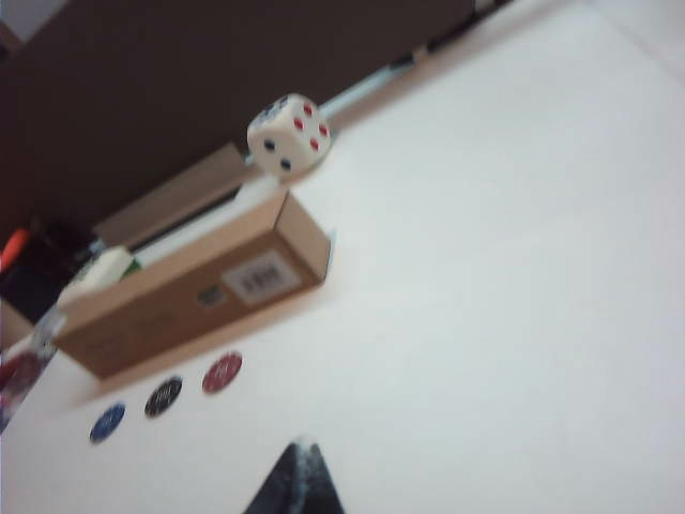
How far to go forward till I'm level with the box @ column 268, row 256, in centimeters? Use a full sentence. In the gripper's forward direction, the gap from the tips to the box @ column 268, row 256 measures 26.8 cm.
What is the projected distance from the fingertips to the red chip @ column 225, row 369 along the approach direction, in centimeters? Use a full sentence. In the pointing direction, the distance still to close between the jaws and the red chip @ column 225, row 369 is 22.0 cm.
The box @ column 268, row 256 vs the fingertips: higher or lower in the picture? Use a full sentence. In the picture, the box @ column 268, row 256 appears higher than the fingertips.
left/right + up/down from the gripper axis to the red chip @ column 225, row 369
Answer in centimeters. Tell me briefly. Shift 9.4 cm to the left and 19.9 cm down.
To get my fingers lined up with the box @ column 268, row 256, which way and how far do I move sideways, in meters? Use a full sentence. Lining my fingers up with the box @ column 268, row 256 takes a sideways move of 0.061 m to the left.
